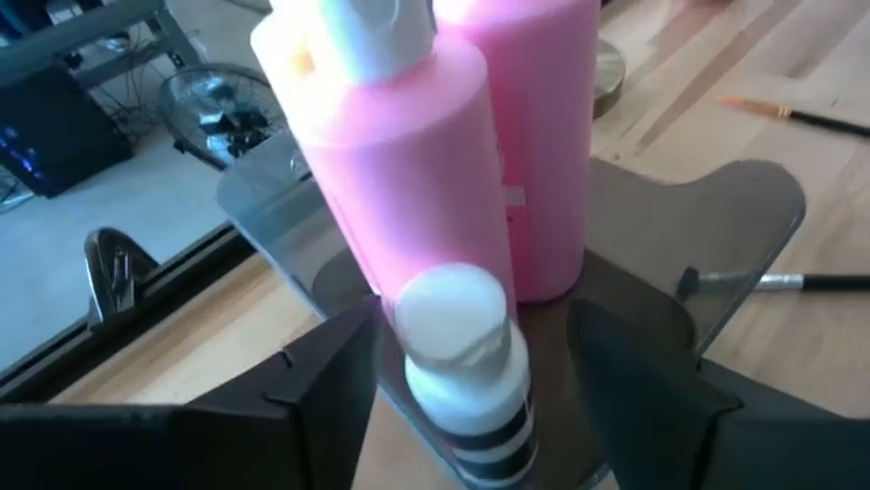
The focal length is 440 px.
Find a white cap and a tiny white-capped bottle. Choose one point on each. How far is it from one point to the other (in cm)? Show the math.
White cap: pixel (370, 34), depth ≈ 8.1 cm
Tiny white-capped bottle: pixel (460, 335), depth ≈ 9.3 cm
Offset across the image ≈ 6.0 cm
Depth offset = 9.3 − 8.1 = 1.2 cm
Total distance = √(offset across the image² + depth offset²) = √(6.0² + 1.2²) = 6.1 cm
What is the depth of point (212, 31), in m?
3.281
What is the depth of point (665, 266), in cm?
21.4
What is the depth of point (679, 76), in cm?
31.6
